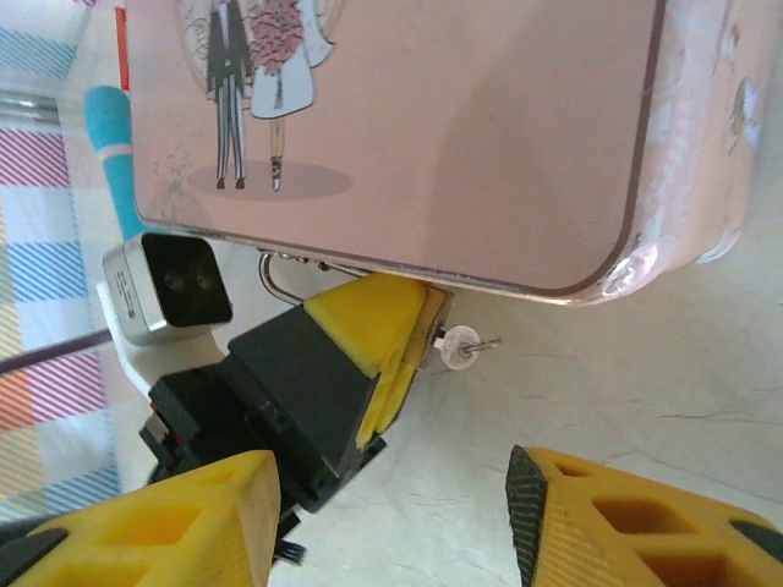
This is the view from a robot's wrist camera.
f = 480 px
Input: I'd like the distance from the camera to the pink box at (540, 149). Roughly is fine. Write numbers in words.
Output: Nine centimetres
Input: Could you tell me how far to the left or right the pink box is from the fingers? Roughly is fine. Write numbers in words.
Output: Three centimetres right
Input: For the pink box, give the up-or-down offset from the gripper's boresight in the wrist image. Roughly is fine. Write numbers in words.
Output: Six centimetres up
